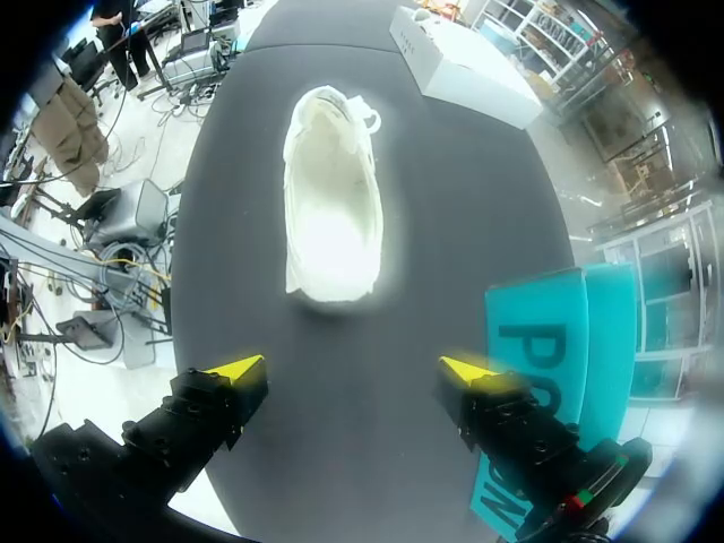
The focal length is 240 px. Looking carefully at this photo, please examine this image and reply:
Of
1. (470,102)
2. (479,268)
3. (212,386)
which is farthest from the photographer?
(470,102)

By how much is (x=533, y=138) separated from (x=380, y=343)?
2.003 feet

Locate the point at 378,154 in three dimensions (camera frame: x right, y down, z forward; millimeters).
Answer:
(34, -167, 302)

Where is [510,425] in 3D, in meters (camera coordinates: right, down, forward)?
(0.048, 0.046, 0.050)

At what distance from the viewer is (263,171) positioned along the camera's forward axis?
0.27 m

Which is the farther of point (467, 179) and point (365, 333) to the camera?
point (467, 179)

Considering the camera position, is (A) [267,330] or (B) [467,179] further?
(B) [467,179]

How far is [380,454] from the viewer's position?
0.23m

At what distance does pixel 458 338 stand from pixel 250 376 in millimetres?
257

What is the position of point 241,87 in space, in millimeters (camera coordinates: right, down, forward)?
(-202, -335, 295)

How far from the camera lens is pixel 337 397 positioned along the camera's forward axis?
0.786 ft

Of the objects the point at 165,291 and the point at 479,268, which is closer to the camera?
the point at 479,268

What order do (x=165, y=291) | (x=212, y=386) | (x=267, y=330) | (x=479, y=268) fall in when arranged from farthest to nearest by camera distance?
(x=165, y=291) → (x=479, y=268) → (x=267, y=330) → (x=212, y=386)

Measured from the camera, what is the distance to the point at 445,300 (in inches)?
11.00

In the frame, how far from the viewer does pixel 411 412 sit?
248 millimetres

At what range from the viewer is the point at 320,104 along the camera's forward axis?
0.15 m

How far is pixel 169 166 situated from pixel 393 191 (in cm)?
142.1

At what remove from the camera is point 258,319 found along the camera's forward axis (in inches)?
9.50

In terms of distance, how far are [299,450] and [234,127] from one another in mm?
448

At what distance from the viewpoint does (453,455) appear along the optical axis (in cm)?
24.4

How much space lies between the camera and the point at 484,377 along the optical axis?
0.08 meters

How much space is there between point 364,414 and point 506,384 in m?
0.21

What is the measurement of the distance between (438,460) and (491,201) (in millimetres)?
396
